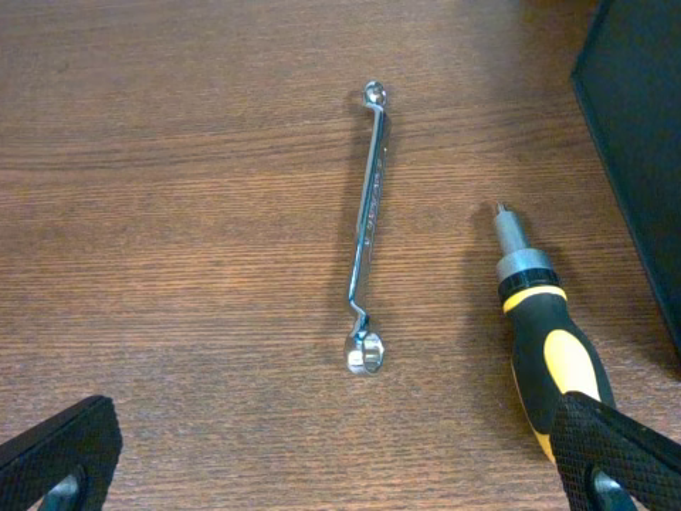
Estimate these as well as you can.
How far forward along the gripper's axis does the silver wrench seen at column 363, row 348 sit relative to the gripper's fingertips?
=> 86mm
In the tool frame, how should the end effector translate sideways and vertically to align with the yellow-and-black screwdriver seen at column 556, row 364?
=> 76mm right / 31mm down
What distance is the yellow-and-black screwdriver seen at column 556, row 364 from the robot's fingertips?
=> 99mm
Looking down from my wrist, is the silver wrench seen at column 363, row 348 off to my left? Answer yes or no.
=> No
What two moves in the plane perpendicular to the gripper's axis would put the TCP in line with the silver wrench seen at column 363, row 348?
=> 11mm right / 48mm down
